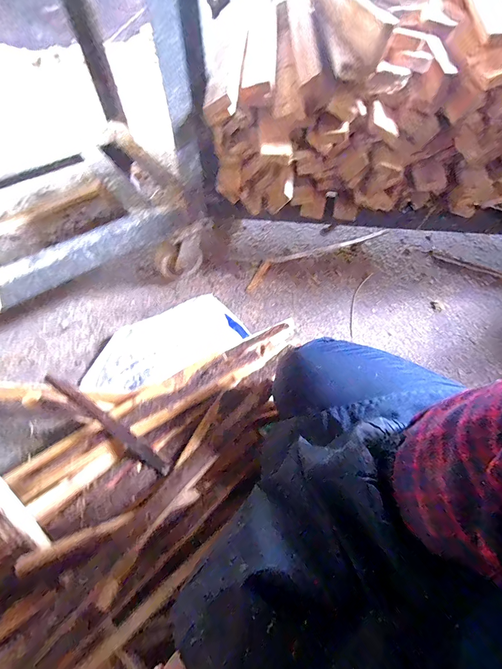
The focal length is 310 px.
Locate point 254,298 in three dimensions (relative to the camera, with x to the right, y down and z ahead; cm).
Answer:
(0.9, -9.5, 81.8)

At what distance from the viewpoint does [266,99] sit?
22.20 inches

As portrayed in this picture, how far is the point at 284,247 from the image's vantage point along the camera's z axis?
928 millimetres

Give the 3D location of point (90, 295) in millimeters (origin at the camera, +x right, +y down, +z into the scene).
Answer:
(-427, -105, 822)

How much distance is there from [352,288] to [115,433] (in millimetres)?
667

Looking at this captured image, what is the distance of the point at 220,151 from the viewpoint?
69.1 cm

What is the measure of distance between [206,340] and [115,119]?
660 mm

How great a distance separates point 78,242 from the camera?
0.618 m

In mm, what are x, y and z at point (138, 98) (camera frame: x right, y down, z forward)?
(-284, -595, 780)

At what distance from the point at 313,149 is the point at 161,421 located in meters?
0.600

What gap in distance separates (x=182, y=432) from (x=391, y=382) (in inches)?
12.56

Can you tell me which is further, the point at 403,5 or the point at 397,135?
the point at 397,135

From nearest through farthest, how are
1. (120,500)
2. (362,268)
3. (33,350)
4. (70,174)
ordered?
(120,500), (33,350), (362,268), (70,174)

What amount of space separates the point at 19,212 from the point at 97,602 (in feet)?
3.714

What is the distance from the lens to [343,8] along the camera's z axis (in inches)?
21.27

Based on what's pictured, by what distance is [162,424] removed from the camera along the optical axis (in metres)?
0.494

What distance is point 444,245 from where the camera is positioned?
937 mm

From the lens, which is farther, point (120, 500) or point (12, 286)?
point (12, 286)

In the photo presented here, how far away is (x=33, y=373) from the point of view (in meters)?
0.695

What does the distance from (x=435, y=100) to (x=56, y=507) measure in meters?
0.937

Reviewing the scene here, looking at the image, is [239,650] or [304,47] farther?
[304,47]

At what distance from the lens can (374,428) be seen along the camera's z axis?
242mm

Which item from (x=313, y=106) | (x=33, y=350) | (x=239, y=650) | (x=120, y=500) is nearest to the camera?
(x=239, y=650)
